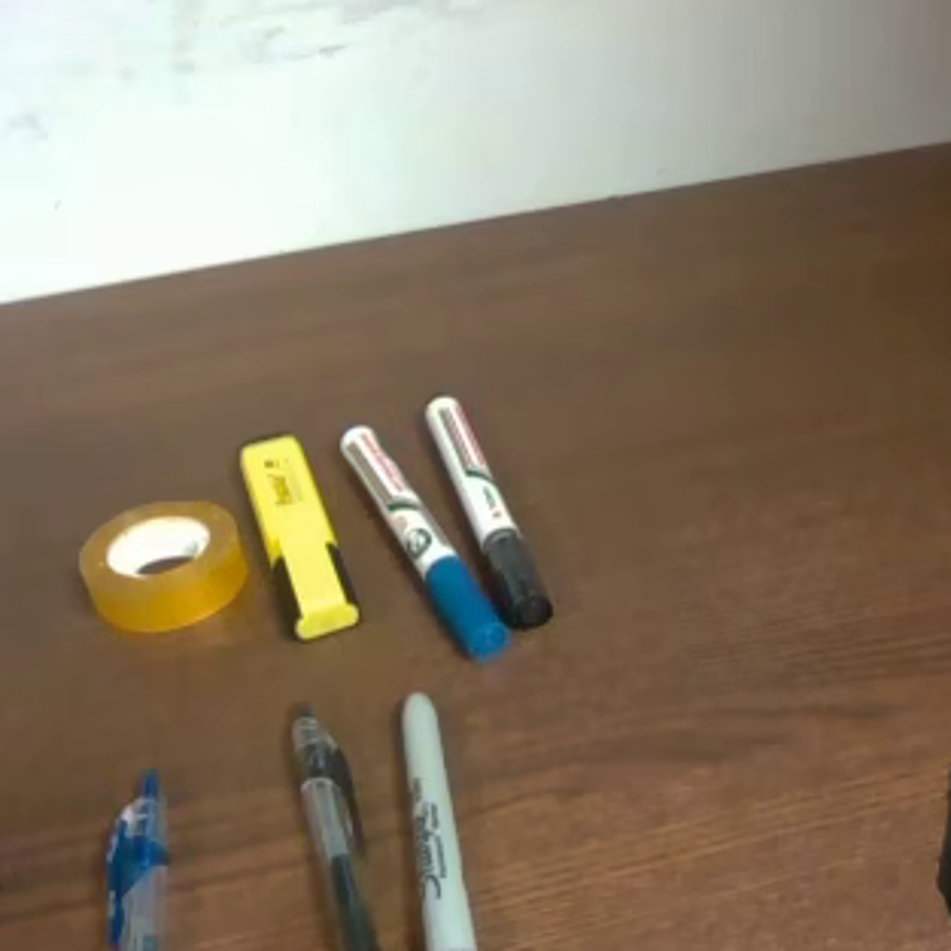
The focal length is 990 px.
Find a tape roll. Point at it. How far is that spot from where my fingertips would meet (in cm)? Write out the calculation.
Where the fingertips would meet: pixel (475, 823), depth ≈ 9.5 cm
Tape roll: pixel (153, 536), depth ≈ 36.9 cm
Ahead = object depth - fingertip depth = 36.9 - 9.5 = 27.4 cm
Right of the fingertips ≈ -12.1 cm
Down from the fingertips ≈ -0.7 cm
Total distance = √(ahead² + right² + down²) = √(27.4² + (-12.1)² + (-0.7)²) = 30.0 cm
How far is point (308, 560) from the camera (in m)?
0.352
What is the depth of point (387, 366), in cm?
48.8
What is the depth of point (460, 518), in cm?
38.9
